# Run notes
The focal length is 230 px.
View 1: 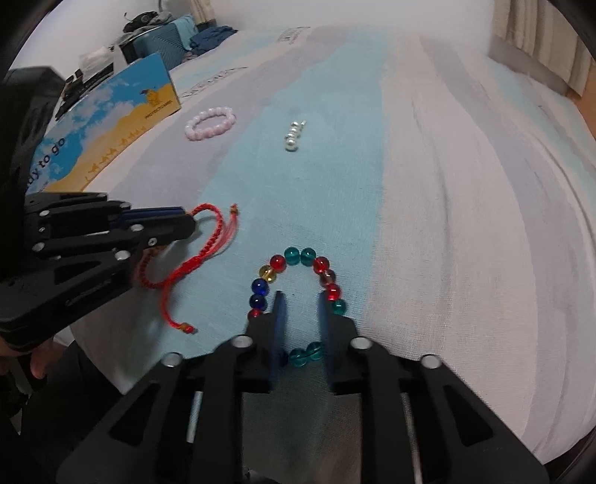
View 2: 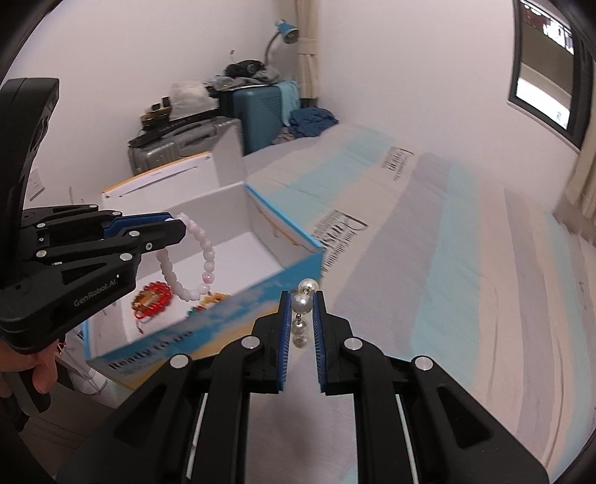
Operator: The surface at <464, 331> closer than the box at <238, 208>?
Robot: yes
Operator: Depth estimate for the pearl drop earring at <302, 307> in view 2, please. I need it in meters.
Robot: about 0.120 metres
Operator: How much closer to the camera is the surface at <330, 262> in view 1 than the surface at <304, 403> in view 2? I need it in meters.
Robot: 0.110 metres
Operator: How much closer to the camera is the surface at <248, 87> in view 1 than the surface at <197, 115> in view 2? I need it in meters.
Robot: 0.412 metres
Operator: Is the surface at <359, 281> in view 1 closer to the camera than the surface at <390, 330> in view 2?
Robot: yes
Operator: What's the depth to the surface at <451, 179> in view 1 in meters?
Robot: about 0.160 metres
